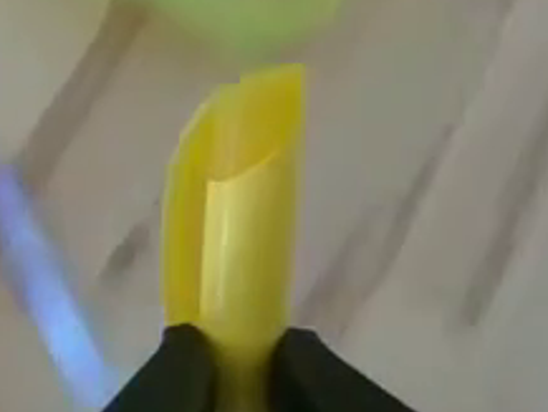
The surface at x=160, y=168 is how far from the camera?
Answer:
278 millimetres.
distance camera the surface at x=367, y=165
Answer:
309 millimetres.
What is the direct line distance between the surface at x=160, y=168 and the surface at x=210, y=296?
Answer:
183 millimetres.
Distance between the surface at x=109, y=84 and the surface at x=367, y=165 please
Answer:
99 millimetres.
